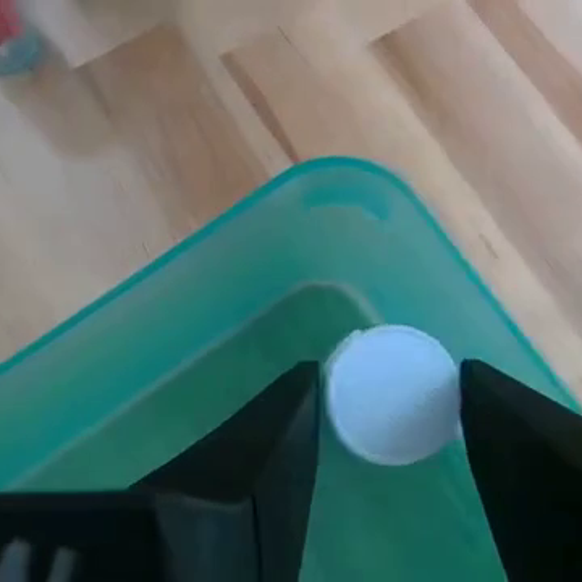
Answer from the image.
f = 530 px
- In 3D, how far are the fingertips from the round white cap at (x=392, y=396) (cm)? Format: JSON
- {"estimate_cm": 1.4}
